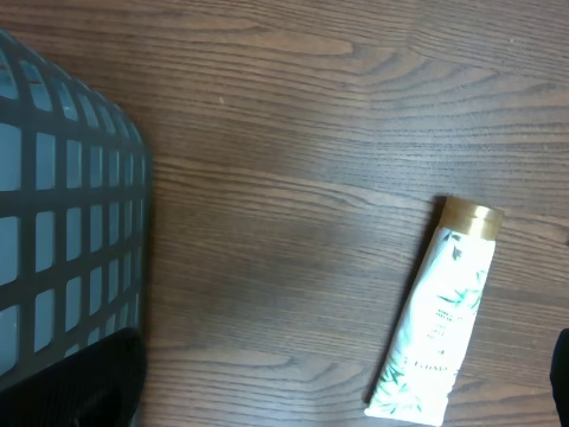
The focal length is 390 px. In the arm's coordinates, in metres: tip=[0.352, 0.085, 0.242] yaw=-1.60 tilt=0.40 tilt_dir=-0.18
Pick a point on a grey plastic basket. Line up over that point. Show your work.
Grey plastic basket: at (58, 158)
Where the gripper would land: (323, 236)
Gap right in the image ~ -0.127 m
Gap up in the image ~ 0.054 m
Image right, in the arm's axes = (cos(yaw), sin(yaw)) = (cos(-1.60), sin(-1.60)) = (-0.029, -1.000)
Image up, in the arm's axes = (-sin(yaw), cos(yaw)) = (1.000, -0.029)
Move = gap right * image right + gap up * image up = -0.127 * (-0.029, -1.000) + 0.054 * (1.000, -0.029) = (0.058, 0.125) m
New position = tip + move = (0.352, 0.085) + (0.058, 0.125) = (0.410, 0.210) m
Length of the move = sqrt(0.058**2 + 0.125**2) = 0.138 m
Lined up before moving (within 0.02 m)? 0.138 >= 0.02, so no
